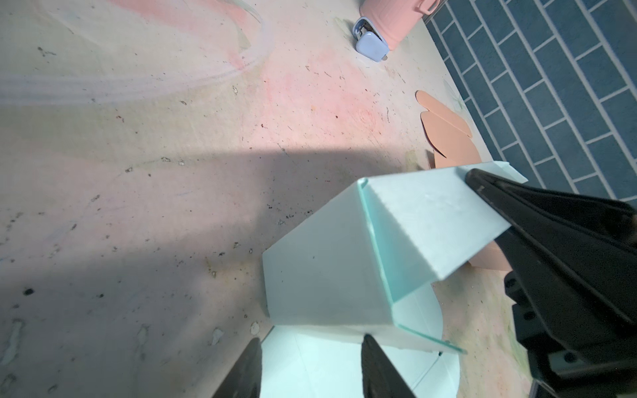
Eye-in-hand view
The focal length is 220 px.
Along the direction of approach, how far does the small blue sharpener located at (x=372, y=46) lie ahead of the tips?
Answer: 13.7in
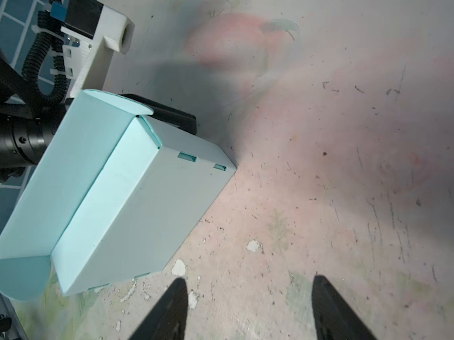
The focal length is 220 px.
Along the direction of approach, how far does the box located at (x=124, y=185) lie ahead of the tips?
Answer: 3.6in
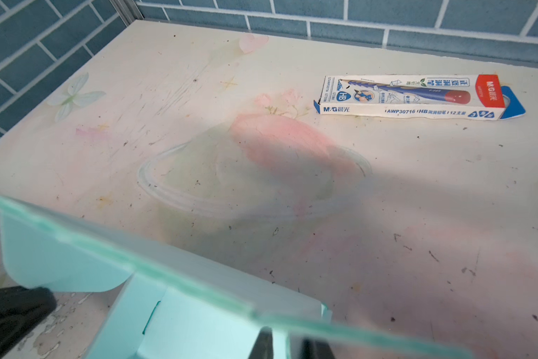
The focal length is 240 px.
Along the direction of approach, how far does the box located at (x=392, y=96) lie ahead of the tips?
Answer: 8.8in
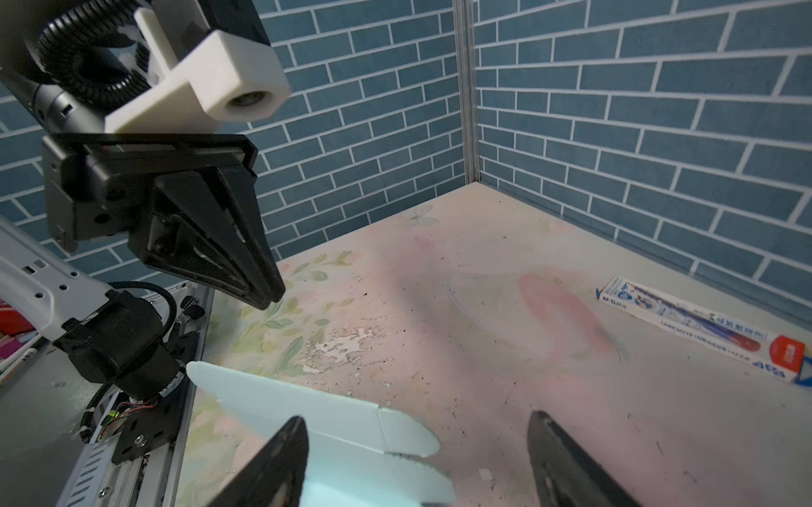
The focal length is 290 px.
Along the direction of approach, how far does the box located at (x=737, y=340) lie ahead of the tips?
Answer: 7.3in
